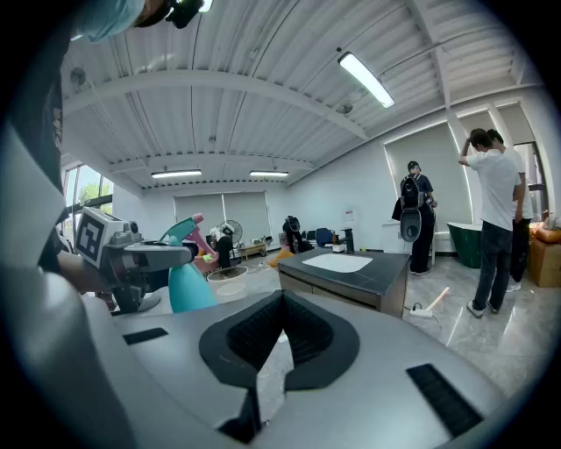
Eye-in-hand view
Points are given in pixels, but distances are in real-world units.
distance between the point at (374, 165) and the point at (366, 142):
2.1 ft
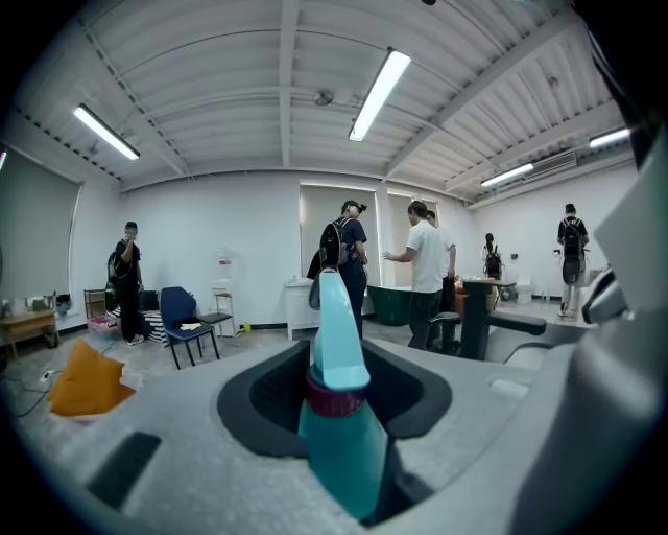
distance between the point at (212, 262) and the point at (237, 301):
2.5 ft
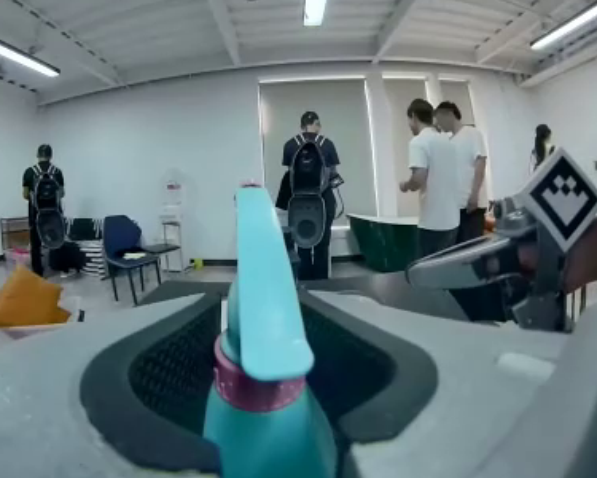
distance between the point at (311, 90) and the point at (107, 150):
10.6 ft
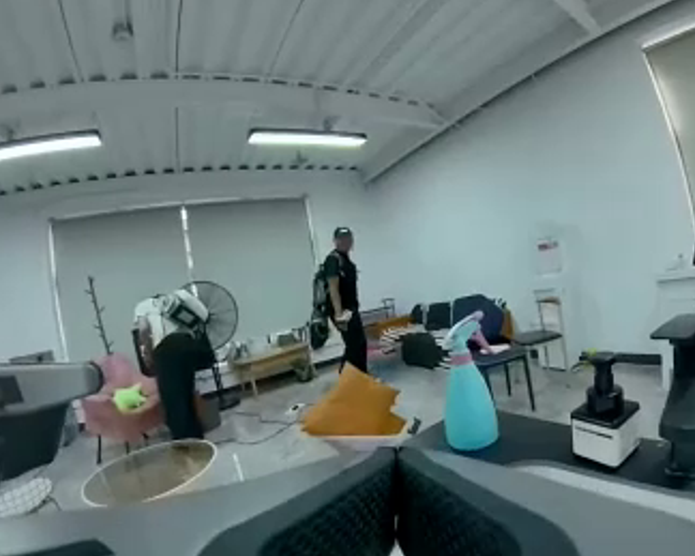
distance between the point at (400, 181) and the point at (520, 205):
6.6 ft
